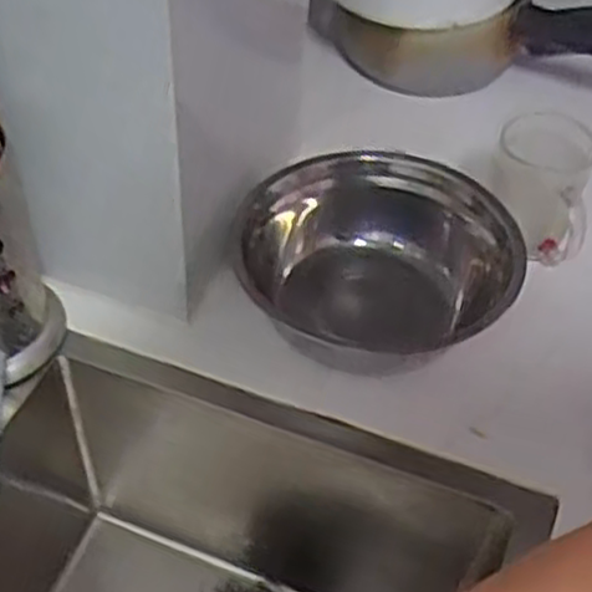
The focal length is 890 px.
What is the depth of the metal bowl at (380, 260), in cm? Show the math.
Edges: (234, 260), (526, 260)
Actual size ≈ 21.9 cm
Apparent size = 526 − 234 = 292 px
Depth = focal length × actual size ÷ apparent size = 890 × 21.9 ÷ 292 = 66.8 cm
